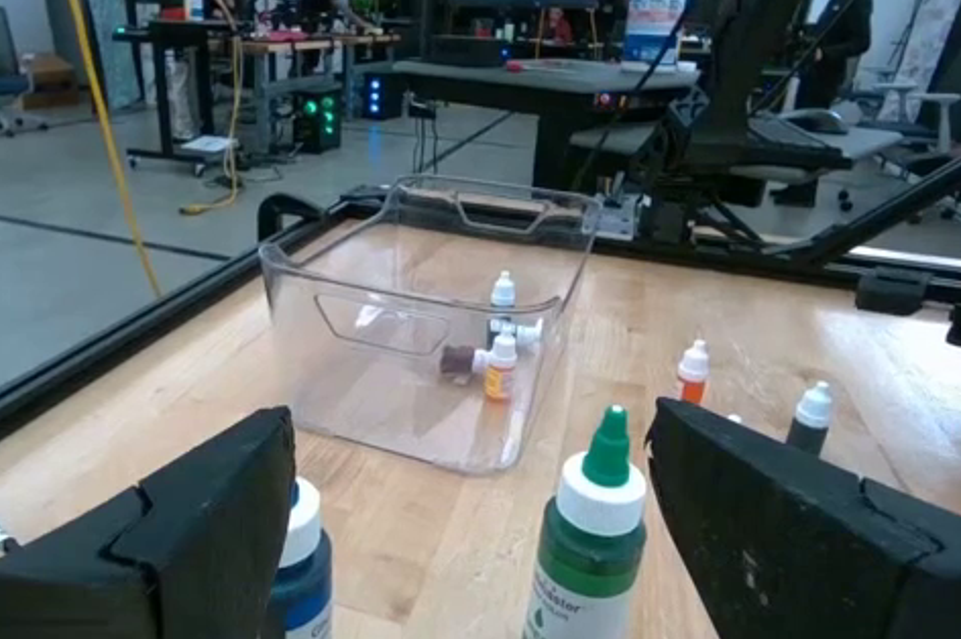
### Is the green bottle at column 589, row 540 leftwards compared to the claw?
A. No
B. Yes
A.

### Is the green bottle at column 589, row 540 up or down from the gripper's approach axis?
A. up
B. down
B.

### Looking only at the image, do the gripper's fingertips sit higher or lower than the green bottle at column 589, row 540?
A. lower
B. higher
B.

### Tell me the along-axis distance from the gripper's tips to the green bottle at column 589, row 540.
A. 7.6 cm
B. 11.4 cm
A.

